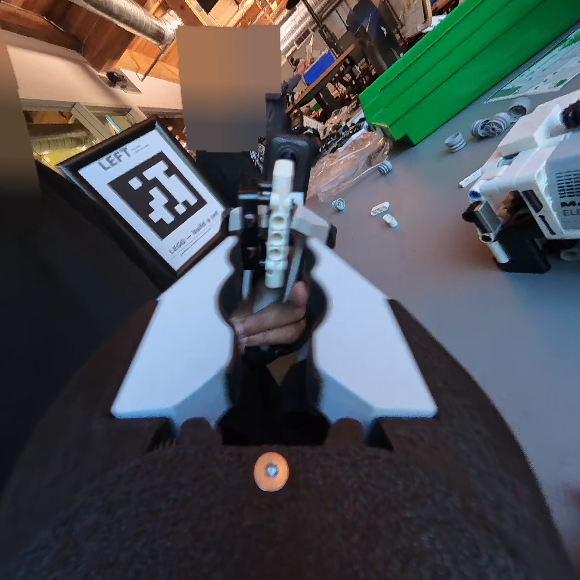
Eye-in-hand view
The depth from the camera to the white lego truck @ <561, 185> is 12.7 cm.
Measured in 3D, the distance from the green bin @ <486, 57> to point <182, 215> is 58.4 cm.
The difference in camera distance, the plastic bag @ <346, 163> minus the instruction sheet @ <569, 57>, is 19.0 cm.
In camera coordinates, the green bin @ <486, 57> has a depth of 38.3 cm.
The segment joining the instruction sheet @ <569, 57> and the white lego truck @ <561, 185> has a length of 33.7 cm.
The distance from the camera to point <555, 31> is 36.8 cm.
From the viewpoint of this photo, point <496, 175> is 14.7 cm away.
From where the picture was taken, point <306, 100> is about 250.2 cm away.
